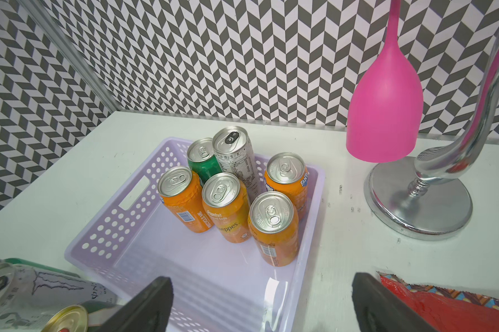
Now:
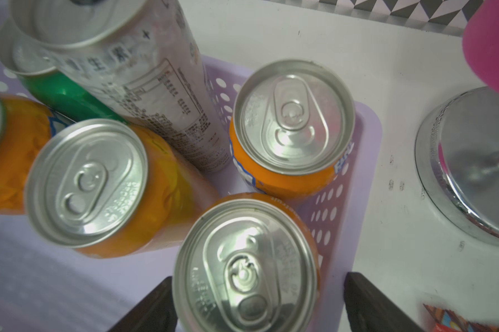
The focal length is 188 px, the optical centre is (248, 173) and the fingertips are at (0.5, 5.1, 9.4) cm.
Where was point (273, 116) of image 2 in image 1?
[279, 168]
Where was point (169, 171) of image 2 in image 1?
[244, 189]
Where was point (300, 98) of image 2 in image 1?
[287, 162]
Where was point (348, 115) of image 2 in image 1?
[303, 167]
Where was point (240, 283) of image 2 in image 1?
[270, 213]
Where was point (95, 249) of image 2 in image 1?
[221, 210]
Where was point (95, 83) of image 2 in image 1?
[228, 161]
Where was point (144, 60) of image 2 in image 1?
[242, 155]
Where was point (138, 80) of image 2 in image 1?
[239, 160]
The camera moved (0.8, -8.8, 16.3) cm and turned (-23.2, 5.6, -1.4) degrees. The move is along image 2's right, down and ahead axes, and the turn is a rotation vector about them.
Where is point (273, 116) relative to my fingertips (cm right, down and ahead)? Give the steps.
In image 1: (279, 168)
Lens distortion: small
Corrected for the turn = (279, 168) rotated by (23.2, -5.6, 1.4) degrees = (263, 88)
Parallax in y = 88 - 116 = -28 px
Pixels from centre = 88 - 173 = -85 px
Depth = (focal length * move down - pixels from centre * move ahead) / parallax = (188 * (-8.8) - (-85) * 16.3) / (-28) = (-1654.4 - (-1385.5)) / (-28) = -268.9 / (-28) = 9.6 cm
Right of the camera = (x - centre x) * depth / focal length = (273 - 248) * 9.6 / 188 = 1.3 cm
Down from the camera = (y - centre y) * depth / focal length = (116 - 173) * 9.6 / 188 = -2.9 cm
Offset = (right, down, depth) - fingertips = (1.3, -2.9, 9.6) - (0.5, 5.1, 9.4) = (0.8, -8.0, 0.2) cm
Would the fingertips close on that exact spot? no
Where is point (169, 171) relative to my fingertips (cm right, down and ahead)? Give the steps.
In image 1: (244, 189)
Lens distortion: small
Corrected for the turn = (244, 189) rotated by (23.2, -5.6, 1.4) degrees = (225, 110)
Parallax in y = 110 - 171 = -61 px
Pixels from centre = 110 - 173 = -63 px
Depth = (focal length * move down - pixels from centre * move ahead) / parallax = (188 * (-8.8) - (-63) * 16.3) / (-61) = (-1654.4 - (-1026.9)) / (-61) = -627.5 / (-61) = 10.3 cm
Right of the camera = (x - centre x) * depth / focal length = (169 - 248) * 10.3 / 188 = -4.3 cm
Down from the camera = (y - centre y) * depth / focal length = (171 - 173) * 10.3 / 188 = -0.1 cm
Offset = (right, down, depth) - fingertips = (-4.3, -0.1, 10.3) - (0.5, 5.1, 9.4) = (-4.8, -5.2, 0.9) cm
Would the fingertips close on that exact spot? no
